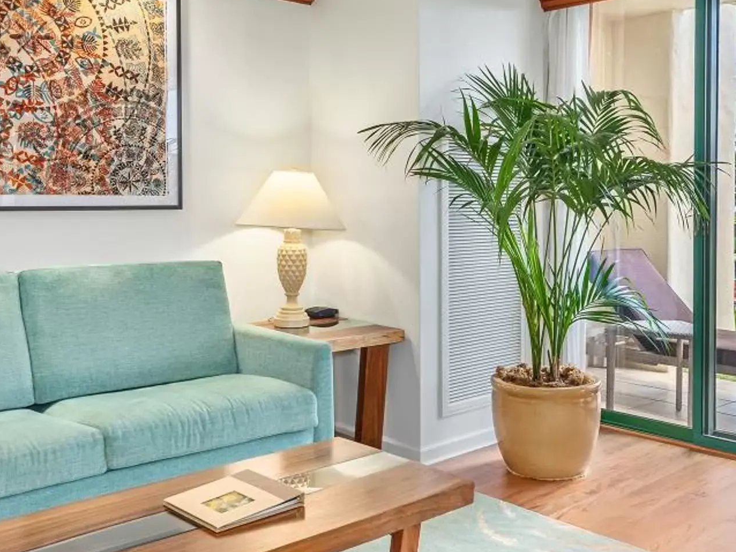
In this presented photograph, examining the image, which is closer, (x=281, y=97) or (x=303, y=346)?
(x=303, y=346)

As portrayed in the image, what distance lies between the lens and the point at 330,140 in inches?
176

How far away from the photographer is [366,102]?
4237 millimetres

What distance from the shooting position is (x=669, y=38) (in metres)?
4.22

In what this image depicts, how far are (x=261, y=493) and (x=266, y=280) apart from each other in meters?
2.29

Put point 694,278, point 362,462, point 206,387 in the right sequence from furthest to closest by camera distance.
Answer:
point 694,278 → point 206,387 → point 362,462

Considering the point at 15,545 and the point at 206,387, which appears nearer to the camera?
the point at 15,545

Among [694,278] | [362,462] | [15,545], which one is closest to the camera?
[15,545]

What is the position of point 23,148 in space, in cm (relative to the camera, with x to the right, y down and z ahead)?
(-135, -51, 360)

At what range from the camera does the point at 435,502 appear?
2.28 metres

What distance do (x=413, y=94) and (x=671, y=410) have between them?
1.99 metres

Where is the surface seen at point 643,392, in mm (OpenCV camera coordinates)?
(1398, 587, 4462)

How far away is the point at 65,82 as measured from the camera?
369 cm

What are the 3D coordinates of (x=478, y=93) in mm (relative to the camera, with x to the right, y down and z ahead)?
(530, -866, 4215)

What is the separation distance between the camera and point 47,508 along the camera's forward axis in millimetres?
2512

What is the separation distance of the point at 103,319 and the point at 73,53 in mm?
1098

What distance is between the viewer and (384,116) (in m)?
4.14

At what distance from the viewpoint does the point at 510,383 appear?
12.7 ft

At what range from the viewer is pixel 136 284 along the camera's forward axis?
370 cm

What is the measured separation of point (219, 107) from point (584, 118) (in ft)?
5.49

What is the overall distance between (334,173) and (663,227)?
1.64 m

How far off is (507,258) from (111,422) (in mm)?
2190
